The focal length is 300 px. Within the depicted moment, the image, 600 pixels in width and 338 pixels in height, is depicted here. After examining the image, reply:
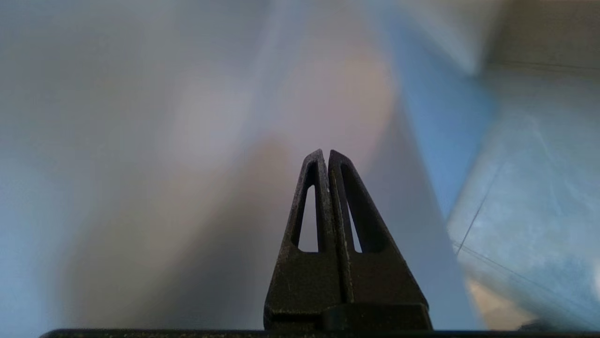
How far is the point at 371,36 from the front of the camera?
0.490 m

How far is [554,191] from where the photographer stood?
2.726 ft

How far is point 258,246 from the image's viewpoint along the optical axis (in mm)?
478

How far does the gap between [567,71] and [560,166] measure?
268 mm

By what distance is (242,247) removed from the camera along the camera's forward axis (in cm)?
45.9

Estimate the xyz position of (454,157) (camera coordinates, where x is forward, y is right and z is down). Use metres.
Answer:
(0.823, 0.419, -0.036)

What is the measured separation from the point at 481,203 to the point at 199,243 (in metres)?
0.905

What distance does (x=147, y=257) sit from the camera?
371 millimetres

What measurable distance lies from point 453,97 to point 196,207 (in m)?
0.669

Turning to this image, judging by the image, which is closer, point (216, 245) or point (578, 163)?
point (216, 245)

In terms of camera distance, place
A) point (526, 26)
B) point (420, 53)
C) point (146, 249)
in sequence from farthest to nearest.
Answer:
point (526, 26), point (420, 53), point (146, 249)

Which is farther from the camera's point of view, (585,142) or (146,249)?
(585,142)

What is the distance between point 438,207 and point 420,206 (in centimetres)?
10.6

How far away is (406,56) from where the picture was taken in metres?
0.574

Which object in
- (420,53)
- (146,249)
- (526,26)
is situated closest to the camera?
(146,249)

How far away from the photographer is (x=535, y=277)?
846 mm

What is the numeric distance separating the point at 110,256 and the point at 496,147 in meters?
1.041

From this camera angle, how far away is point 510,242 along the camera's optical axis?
897mm

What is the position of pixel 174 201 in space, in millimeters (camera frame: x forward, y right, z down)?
(368, -154, 38)

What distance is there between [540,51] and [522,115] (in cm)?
19.1

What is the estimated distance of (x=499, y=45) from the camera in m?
0.965

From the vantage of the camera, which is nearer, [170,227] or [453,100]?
[170,227]

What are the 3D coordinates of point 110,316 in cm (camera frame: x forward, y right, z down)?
(36.2, -23.0, 17.6)
